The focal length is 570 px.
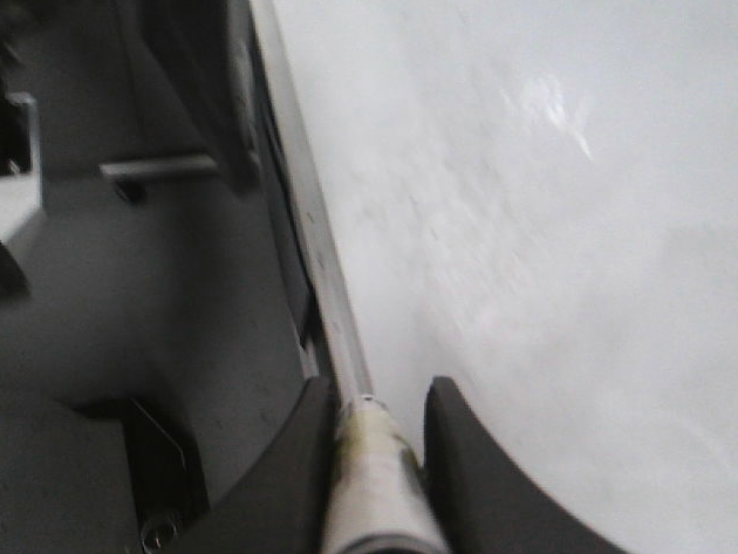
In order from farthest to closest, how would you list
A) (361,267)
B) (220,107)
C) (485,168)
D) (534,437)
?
(361,267) → (485,168) → (534,437) → (220,107)

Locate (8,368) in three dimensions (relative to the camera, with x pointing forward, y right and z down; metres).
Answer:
(1.220, -0.752, 0.190)

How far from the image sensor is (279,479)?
81 mm

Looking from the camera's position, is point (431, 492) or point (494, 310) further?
point (494, 310)

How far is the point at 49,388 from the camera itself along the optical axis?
1201 millimetres

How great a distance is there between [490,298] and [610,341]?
0.06 m

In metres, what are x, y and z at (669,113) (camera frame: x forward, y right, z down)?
(0.235, 0.123, -0.067)

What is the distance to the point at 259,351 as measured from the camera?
124.6 cm

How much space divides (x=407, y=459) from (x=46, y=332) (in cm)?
136.8

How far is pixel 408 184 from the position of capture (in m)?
0.31

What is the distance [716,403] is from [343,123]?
242 mm

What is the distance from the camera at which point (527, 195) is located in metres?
0.27

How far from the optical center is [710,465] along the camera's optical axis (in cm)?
21.0

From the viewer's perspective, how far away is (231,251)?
132.5cm

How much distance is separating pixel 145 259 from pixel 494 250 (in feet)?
3.96

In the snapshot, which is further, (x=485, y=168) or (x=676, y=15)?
(x=485, y=168)

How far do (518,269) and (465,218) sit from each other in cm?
4.0

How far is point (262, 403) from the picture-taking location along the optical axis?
121.5 centimetres

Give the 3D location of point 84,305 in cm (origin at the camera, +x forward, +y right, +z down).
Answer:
(128.8, -62.9, 6.2)

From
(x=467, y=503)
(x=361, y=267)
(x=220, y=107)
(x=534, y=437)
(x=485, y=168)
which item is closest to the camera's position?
(x=467, y=503)

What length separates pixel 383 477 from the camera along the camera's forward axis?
3.25 inches

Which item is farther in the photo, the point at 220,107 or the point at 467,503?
the point at 220,107

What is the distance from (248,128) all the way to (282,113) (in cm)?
23.0
